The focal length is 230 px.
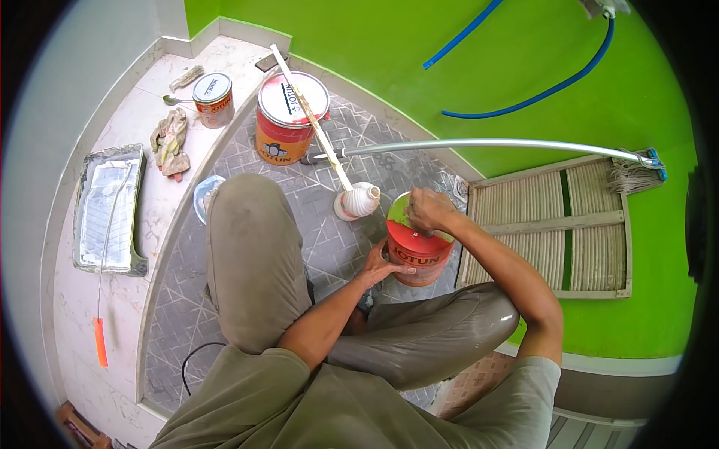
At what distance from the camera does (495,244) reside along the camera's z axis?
0.324 m

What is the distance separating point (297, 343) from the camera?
31.5 centimetres

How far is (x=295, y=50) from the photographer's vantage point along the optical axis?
637 millimetres

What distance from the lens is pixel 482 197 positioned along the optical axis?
929 mm

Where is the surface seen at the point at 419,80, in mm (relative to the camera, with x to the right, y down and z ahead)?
(216, -462, 609)

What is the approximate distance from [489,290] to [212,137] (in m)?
0.754

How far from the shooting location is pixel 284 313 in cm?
31.0

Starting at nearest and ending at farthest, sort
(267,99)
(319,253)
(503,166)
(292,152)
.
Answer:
(267,99) → (292,152) → (319,253) → (503,166)

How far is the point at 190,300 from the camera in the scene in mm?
512

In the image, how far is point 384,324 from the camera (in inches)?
19.92

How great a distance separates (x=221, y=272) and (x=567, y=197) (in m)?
1.005

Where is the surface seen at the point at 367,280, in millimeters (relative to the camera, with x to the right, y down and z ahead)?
(39, 131, 536)

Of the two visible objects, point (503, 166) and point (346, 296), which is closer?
point (346, 296)

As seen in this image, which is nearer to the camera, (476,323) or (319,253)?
(476,323)

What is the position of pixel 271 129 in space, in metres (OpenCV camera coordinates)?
(-0.182, -0.219, 0.474)

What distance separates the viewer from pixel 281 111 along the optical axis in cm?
45.2

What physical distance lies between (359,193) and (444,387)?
981 mm

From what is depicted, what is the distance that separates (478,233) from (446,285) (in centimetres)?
60.9

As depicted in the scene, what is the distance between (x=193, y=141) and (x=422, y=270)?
713 millimetres

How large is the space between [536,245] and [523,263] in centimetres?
51.8

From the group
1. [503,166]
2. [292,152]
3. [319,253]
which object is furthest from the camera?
[503,166]

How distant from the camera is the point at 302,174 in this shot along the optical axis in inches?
27.84

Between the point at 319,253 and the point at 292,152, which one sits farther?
the point at 319,253
